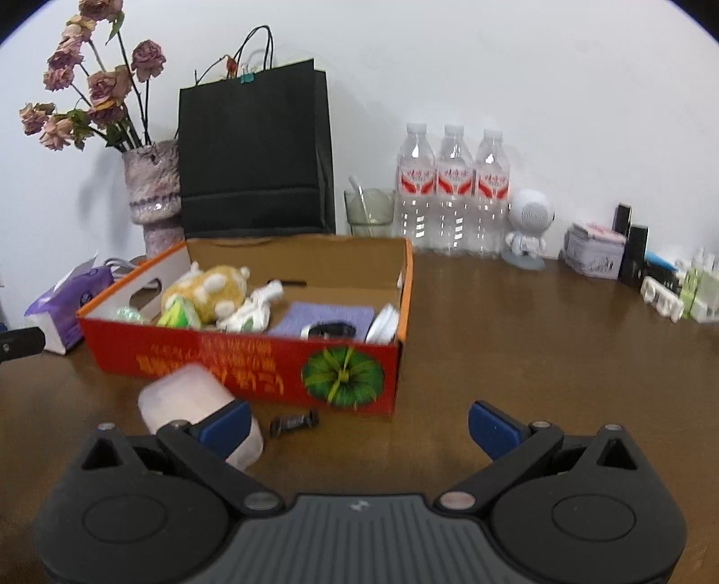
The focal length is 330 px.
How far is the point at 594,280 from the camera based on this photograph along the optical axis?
0.481m

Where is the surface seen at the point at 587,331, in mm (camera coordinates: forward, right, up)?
(341, 276, -9)

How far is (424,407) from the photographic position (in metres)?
0.255

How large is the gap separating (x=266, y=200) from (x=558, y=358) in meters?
0.452

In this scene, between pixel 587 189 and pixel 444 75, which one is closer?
pixel 444 75

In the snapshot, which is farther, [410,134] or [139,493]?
[410,134]

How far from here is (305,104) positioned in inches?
15.53

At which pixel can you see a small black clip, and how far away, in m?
[295, 421], 0.235 m

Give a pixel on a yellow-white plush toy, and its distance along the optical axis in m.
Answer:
(211, 292), 0.321 m

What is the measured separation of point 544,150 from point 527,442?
59.5 centimetres

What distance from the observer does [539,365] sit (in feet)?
0.956

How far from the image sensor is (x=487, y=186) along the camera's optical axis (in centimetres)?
47.9

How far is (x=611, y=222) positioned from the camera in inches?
20.12

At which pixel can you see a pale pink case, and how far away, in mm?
(193, 404), 203 mm

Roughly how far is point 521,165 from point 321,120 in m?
0.350

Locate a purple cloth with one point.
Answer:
[324, 317]

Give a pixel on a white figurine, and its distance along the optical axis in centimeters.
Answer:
(528, 229), 49.6 centimeters

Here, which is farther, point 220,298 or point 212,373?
point 220,298

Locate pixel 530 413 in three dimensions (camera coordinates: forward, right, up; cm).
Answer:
(24.1, 13.8, -7.3)

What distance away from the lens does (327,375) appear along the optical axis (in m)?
0.229

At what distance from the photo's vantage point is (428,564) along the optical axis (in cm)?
4.0

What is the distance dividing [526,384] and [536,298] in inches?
7.82

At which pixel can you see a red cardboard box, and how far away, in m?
(252,364), 0.235 m
